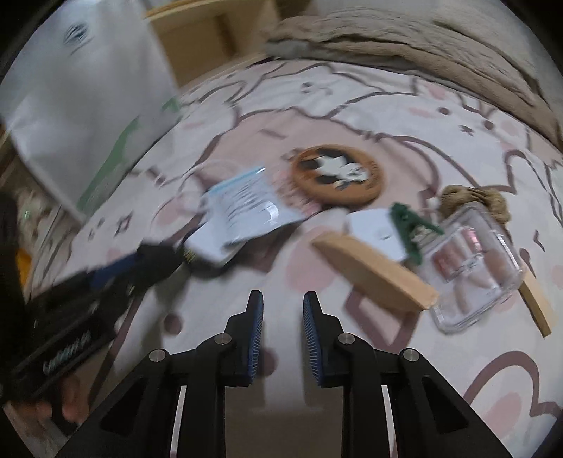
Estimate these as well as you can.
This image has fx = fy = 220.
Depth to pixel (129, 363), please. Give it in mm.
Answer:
133
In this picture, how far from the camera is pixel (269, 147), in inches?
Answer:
9.9
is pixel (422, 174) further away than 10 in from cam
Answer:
No
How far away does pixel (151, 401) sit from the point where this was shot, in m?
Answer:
0.041
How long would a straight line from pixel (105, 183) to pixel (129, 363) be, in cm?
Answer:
27.1
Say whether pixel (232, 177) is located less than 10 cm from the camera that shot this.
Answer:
No
